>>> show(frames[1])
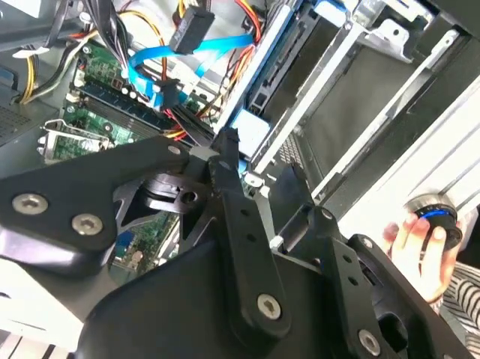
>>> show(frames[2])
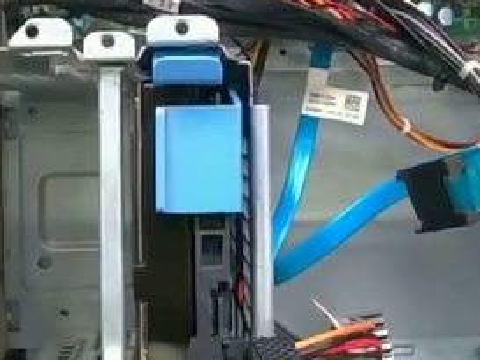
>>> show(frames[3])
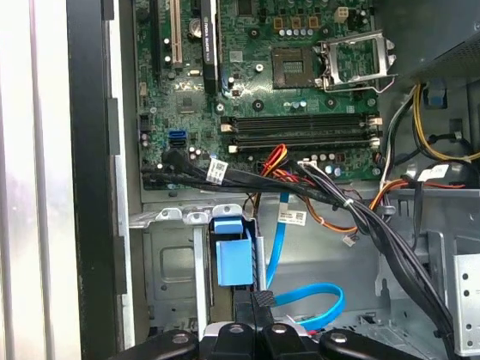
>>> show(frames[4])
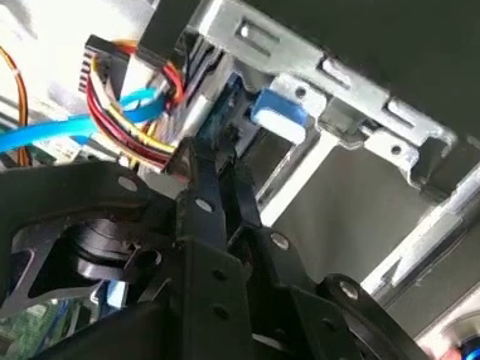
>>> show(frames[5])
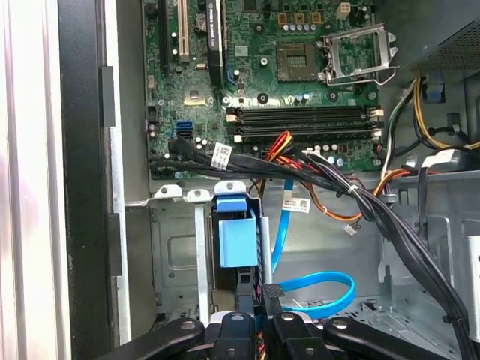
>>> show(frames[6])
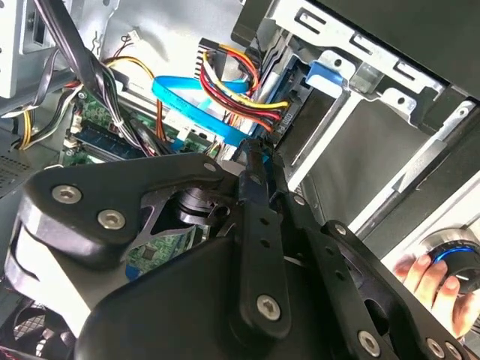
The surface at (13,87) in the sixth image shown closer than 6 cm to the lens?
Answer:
Nope.
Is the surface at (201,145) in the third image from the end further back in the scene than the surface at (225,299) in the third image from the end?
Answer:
Yep.
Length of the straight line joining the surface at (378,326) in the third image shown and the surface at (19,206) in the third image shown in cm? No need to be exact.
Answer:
38 cm.
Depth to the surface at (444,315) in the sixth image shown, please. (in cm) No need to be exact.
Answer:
35 cm.
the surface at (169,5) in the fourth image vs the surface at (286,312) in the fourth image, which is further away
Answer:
The surface at (169,5) in the fourth image.
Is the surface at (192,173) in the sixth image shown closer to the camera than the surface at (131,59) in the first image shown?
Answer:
Yep.
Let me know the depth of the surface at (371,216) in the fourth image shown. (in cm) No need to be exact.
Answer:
23 cm.
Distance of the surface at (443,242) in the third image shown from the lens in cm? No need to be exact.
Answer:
27 cm.
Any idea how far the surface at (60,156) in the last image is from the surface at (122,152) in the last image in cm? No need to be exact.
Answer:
9 cm.
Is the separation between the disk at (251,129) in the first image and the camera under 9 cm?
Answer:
Nope.
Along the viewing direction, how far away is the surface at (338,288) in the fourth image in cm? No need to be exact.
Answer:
12 cm.
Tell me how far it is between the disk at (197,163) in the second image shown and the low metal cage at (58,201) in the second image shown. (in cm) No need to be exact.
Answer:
17 cm.
